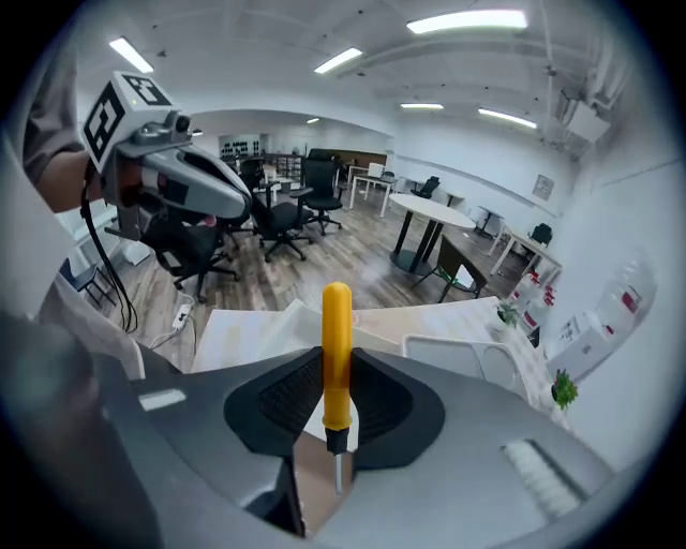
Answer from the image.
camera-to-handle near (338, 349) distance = 0.10 meters.
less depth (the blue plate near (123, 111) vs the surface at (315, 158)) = No blue plate in this image.
